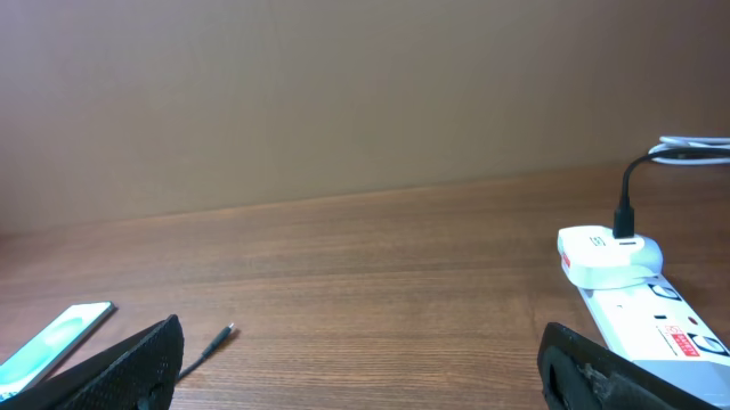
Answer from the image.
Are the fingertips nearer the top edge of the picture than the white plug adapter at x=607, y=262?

No.

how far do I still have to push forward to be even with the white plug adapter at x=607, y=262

For the fingertips to be even with the white plug adapter at x=607, y=262, the arm must advance 178 millimetres.

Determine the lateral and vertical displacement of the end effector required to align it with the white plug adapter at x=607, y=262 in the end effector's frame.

In the tool frame, pointing the fingers straight at the white plug adapter at x=607, y=262 calls for a shift of 196 millimetres right and 94 millimetres down.

